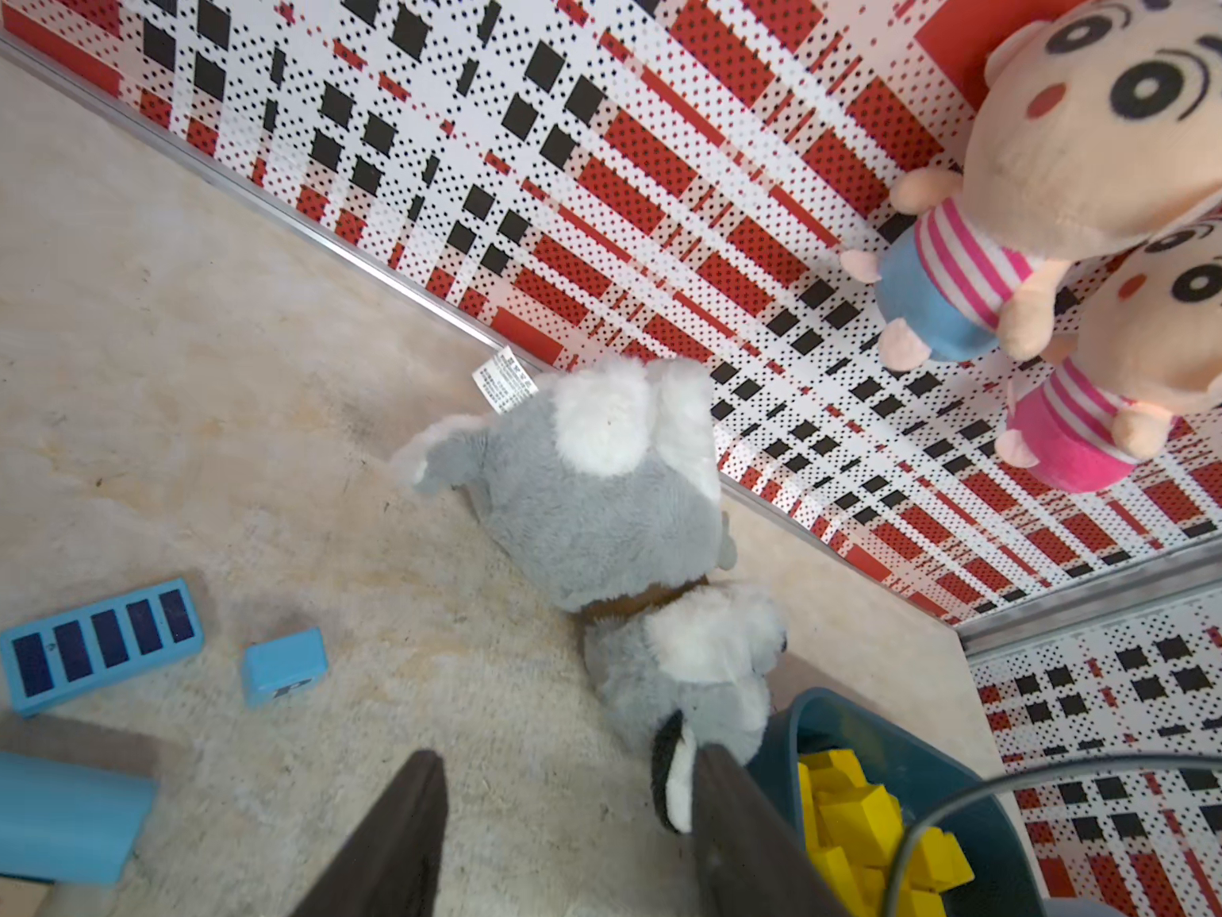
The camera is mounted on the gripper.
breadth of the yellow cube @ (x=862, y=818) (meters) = 0.041
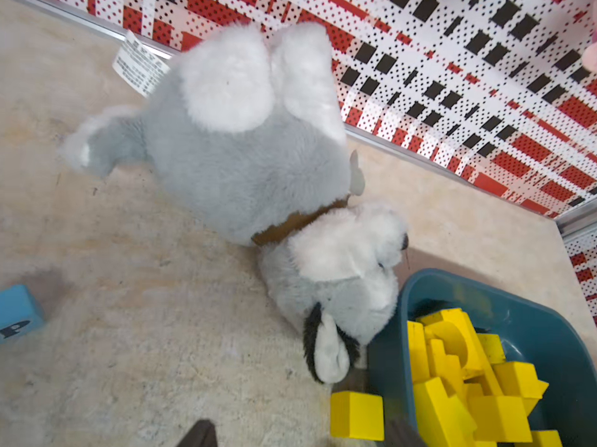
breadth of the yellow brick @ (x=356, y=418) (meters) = 0.040
